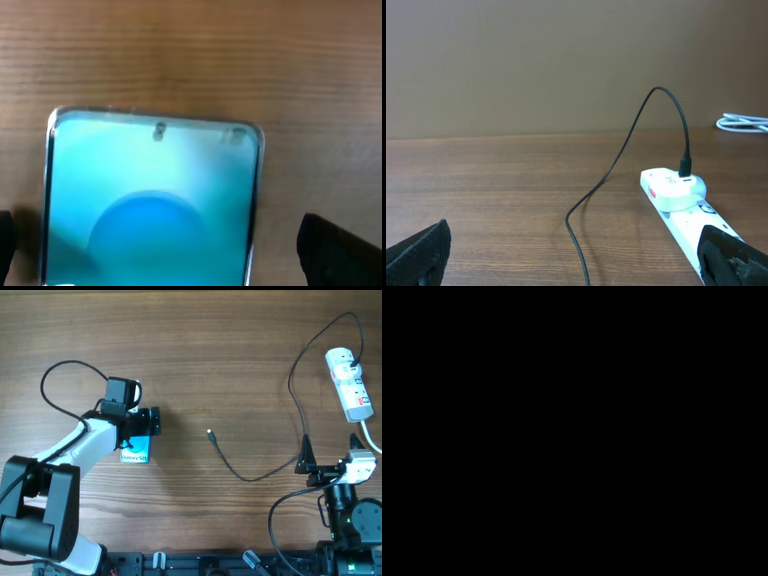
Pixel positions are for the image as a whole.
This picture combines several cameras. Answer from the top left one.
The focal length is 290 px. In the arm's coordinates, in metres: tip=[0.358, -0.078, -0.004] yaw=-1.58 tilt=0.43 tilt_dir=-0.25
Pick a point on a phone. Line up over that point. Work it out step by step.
Phone: pixel (154, 205)
Going straight down, the gripper lands at: (156, 221)
Error right in the picture: about -0.001 m
Error up in the picture: about 0.006 m
Picture right, in the arm's axes = (cos(yaw), sin(yaw)) = (cos(-1.58), sin(-1.58)) = (-0.009, -1.000)
Picture up, in the arm's axes = (-sin(yaw), cos(yaw)) = (1.000, -0.009)
Move = error right * picture right + error up * picture up = -0.001 * (-0.009, -1.000) + 0.006 * (1.000, -0.009) = (0.006, 0.001) m
Target = tip + move = (0.358, -0.078) + (0.006, 0.001) = (0.364, -0.077) m
Distance to move = sqrt(0.006^2 + 0.001^2) = 0.006 m
Already lined up (within 0.02 m)? 0.006 < 0.02, so yes
